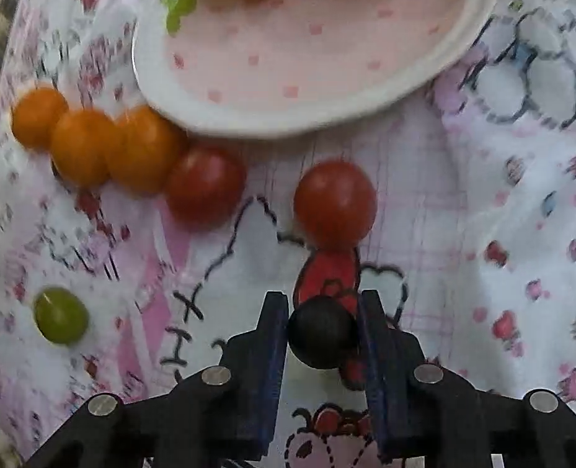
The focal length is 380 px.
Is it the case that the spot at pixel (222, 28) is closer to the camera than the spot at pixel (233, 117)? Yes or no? No.
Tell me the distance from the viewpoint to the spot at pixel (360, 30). Around 16.9 cm.
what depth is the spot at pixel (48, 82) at The camera is 23.3 cm from the spot at pixel (48, 82).
